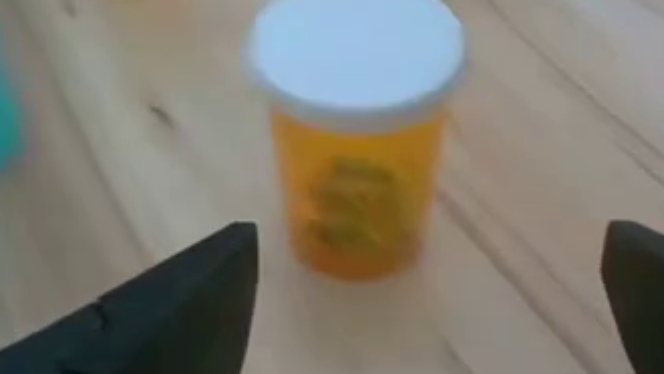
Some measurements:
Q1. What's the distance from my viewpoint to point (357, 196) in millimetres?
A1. Roughly 149mm.

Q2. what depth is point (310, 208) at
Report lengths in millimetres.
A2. Roughly 156mm.

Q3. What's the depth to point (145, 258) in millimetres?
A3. Roughly 180mm.

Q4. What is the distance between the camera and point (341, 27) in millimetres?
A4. Roughly 140mm.

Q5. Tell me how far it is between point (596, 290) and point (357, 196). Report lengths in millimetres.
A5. Roughly 71mm.

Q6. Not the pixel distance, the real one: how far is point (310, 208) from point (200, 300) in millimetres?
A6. Roughly 76mm.

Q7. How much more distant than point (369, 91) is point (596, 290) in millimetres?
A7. Roughly 41mm.

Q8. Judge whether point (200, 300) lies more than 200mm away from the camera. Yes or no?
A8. No.

